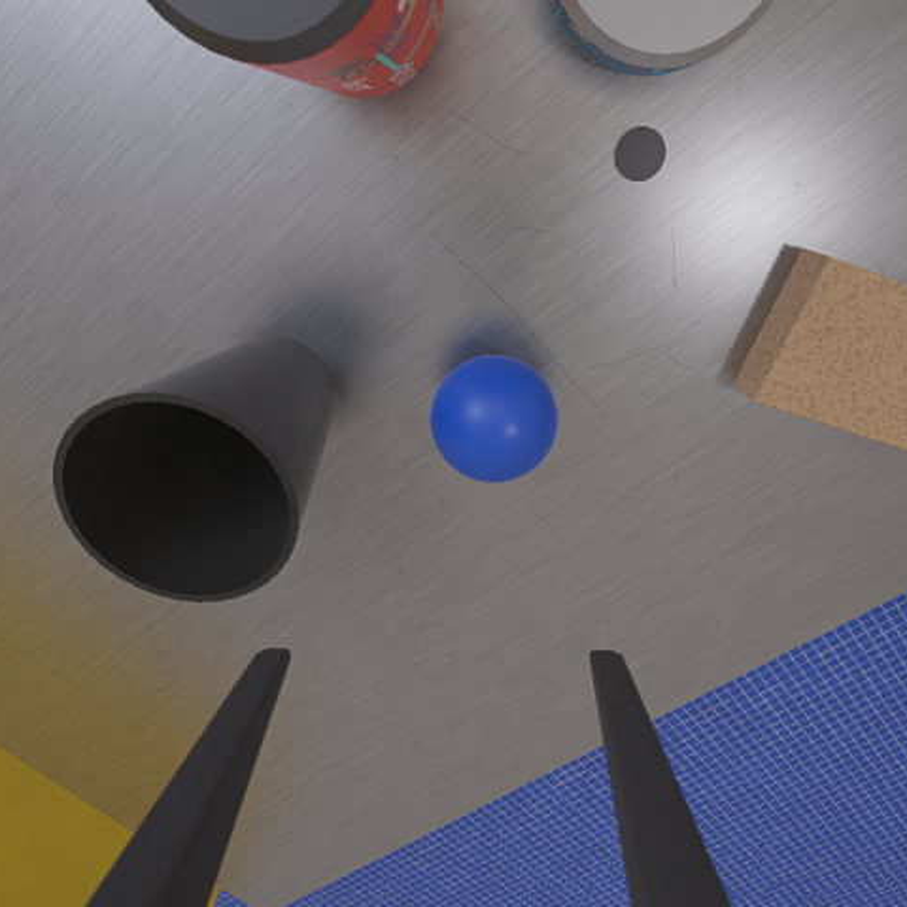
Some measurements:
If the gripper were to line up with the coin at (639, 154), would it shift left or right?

right

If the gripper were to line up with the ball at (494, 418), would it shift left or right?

right

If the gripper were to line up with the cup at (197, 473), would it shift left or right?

left

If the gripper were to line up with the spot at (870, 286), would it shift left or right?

right

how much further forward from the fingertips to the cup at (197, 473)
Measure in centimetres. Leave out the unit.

13.6

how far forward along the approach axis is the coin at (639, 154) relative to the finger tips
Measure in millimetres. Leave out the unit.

180

